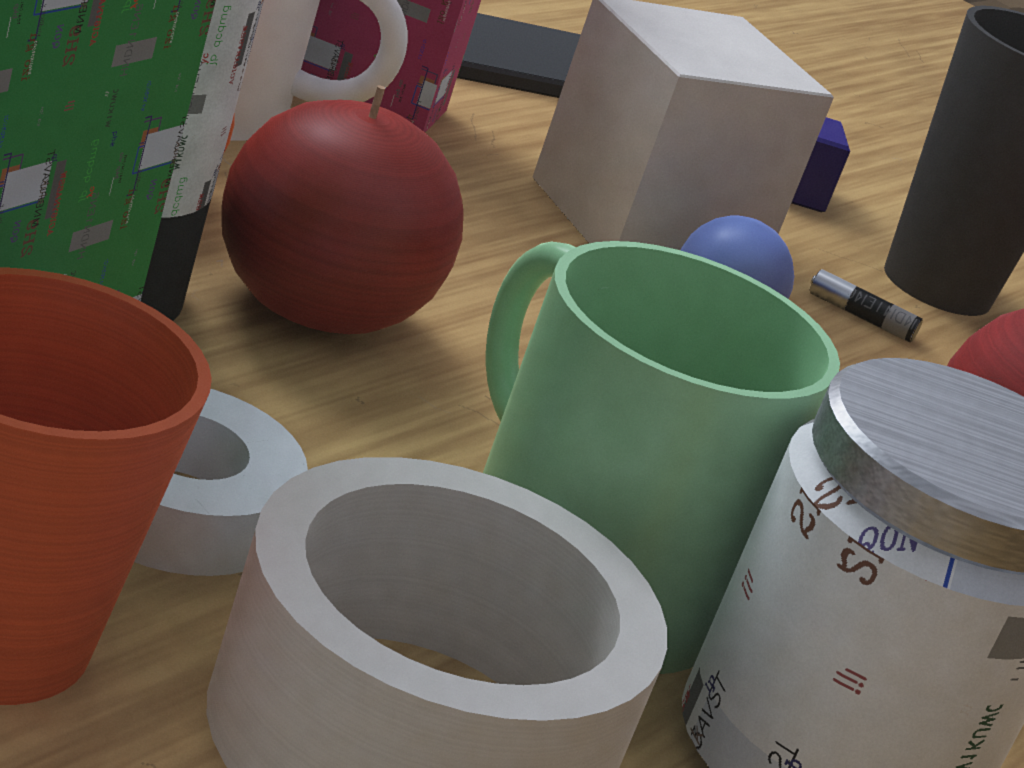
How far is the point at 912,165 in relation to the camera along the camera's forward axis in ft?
3.268

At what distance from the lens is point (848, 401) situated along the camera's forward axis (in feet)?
1.638

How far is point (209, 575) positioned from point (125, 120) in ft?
0.389

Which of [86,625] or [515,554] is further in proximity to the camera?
[515,554]

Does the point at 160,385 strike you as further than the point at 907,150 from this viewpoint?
No

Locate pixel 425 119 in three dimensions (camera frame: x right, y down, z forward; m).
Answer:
(-0.034, -0.105, 0.836)

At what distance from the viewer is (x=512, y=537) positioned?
0.524 meters

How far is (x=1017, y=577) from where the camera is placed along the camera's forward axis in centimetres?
48.2

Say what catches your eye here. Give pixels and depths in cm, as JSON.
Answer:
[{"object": "box", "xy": [676, 125], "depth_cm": 76.2}]

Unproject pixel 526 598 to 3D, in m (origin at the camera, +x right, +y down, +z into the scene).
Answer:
(0.004, 0.054, 0.528)

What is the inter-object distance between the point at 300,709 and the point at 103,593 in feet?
0.172

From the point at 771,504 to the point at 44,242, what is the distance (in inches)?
7.67

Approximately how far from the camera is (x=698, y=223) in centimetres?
79.1

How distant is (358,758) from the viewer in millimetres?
454

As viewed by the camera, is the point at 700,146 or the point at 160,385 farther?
the point at 700,146

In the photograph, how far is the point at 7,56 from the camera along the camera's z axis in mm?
487

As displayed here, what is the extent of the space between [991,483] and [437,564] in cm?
13.9

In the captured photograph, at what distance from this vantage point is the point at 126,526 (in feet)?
1.503
